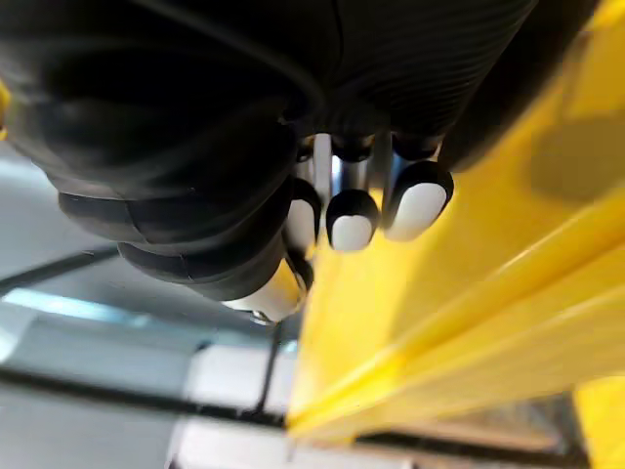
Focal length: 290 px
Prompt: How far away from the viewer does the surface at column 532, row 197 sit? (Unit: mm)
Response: 100 mm.

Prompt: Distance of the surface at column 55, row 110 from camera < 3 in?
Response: Yes.

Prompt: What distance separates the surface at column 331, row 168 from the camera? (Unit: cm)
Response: Estimated at 11.4 cm.

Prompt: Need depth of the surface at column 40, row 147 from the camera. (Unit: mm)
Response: 47 mm or so.

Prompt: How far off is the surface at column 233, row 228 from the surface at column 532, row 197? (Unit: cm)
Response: Approximately 10.1 cm.

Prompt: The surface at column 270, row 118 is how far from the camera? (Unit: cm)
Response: Close to 6.1 cm.

